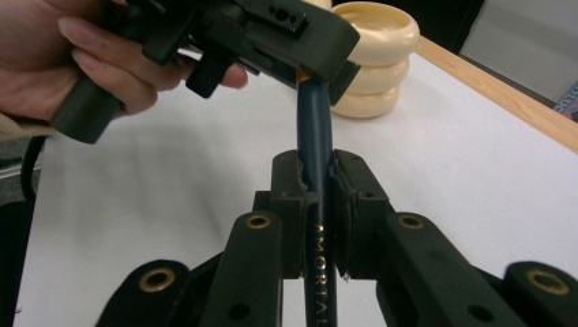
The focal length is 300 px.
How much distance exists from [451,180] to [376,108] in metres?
0.107

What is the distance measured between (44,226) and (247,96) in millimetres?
237

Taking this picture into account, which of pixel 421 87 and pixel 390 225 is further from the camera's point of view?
pixel 421 87

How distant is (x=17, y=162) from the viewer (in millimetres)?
1179

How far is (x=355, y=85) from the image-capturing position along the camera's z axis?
0.305 metres

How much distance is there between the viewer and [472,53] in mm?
1957

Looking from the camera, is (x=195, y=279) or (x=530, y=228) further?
(x=530, y=228)

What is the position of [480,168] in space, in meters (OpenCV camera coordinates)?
(0.192, 0.005, 0.294)

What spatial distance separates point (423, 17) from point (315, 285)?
1.713 m

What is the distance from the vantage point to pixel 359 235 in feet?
0.247

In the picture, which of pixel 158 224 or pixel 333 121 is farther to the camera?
pixel 333 121

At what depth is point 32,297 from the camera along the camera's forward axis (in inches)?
7.76

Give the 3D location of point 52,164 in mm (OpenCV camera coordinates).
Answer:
(-224, 1, 279)

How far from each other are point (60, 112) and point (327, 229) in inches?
6.77

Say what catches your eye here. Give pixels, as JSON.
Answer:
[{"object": "makeup brush", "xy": [315, 135]}]

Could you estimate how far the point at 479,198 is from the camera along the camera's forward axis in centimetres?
26.6

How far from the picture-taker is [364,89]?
307mm

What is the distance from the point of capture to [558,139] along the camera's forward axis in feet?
1.185
